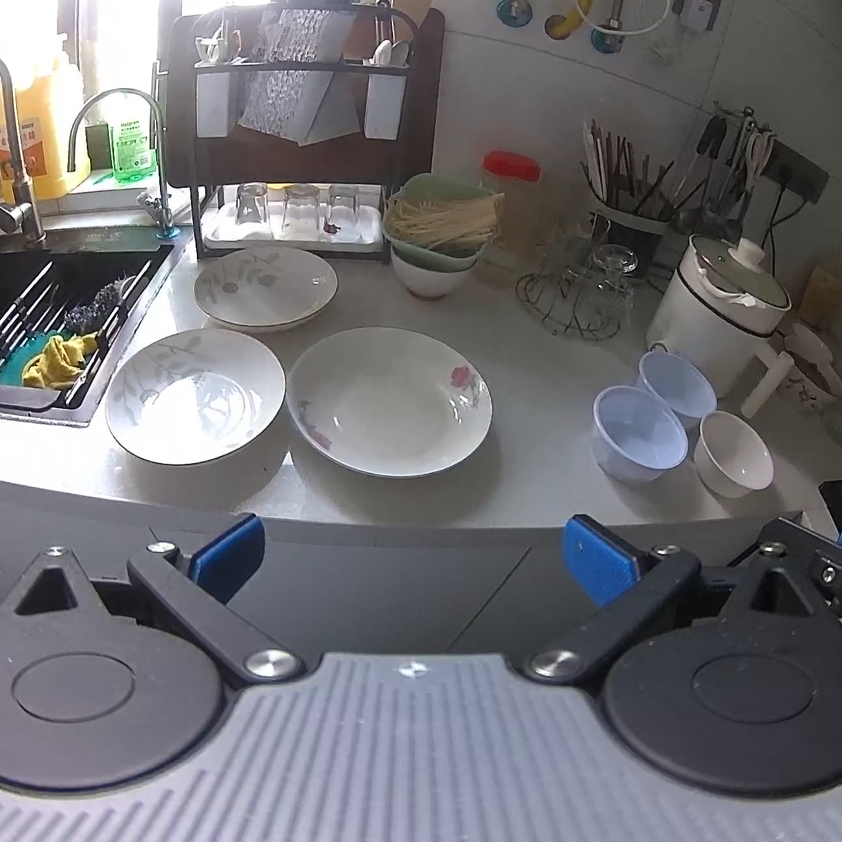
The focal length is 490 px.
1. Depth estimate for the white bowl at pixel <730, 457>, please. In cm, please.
53.9
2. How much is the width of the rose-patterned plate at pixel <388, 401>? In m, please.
0.201
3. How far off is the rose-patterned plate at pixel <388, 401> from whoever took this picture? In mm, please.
512
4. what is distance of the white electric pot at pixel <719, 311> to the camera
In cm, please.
53.8
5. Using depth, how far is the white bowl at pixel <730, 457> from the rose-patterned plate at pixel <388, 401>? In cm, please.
44.1
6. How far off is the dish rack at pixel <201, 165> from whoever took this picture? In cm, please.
59.4
